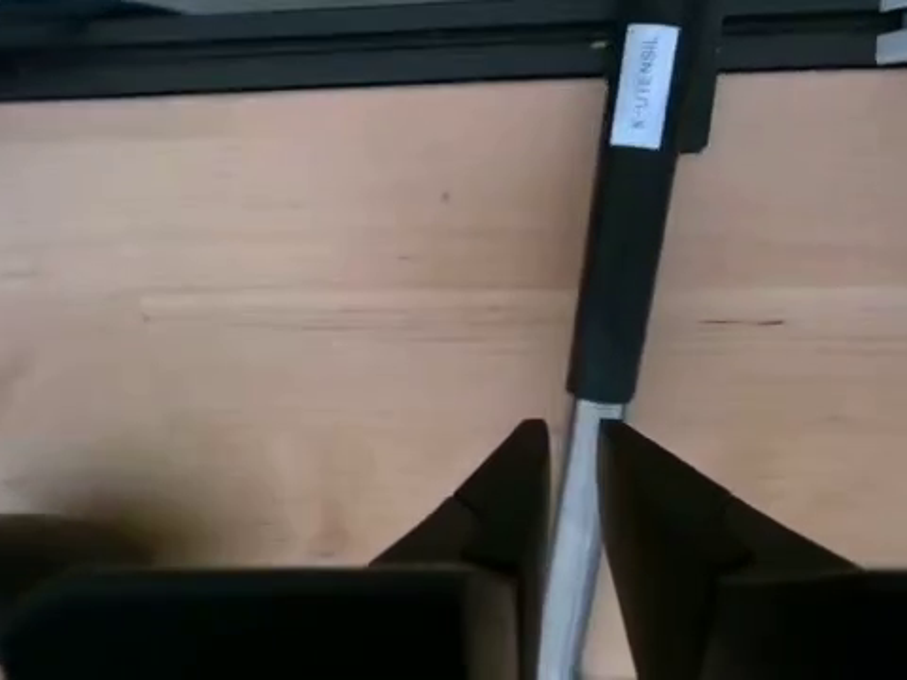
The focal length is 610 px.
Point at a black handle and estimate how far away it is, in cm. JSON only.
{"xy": [620, 195], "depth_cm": 15.6}
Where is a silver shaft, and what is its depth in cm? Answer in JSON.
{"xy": [575, 558], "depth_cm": 18.4}
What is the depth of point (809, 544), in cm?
6.3
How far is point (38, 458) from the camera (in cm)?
21.1
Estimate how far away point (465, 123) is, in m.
0.175
